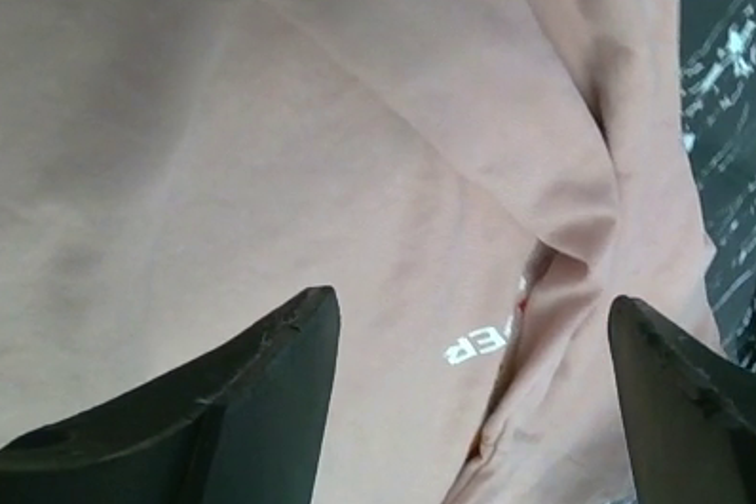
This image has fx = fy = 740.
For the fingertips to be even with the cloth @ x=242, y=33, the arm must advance 6.3 centimeters.
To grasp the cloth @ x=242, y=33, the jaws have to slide left.
